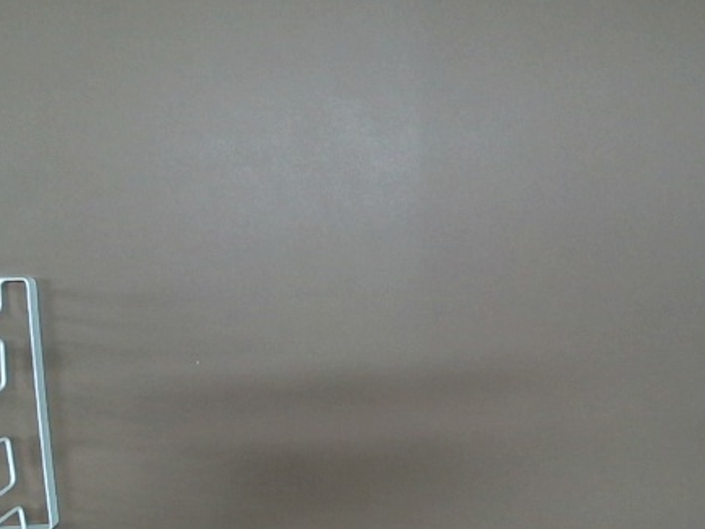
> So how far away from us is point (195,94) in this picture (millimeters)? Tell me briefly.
The camera is 531 mm from point (195,94).
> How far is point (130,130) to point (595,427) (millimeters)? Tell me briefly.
Somewhere around 474 mm.
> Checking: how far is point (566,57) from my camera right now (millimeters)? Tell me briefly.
Roughly 536 mm.
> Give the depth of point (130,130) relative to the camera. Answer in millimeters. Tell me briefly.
Roughly 530 mm from the viewpoint.
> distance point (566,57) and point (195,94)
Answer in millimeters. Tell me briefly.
Straight line: 308 mm.
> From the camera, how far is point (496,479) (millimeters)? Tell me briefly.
Estimated at 547 mm.
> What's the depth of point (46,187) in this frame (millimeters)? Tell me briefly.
Approximately 530 mm.
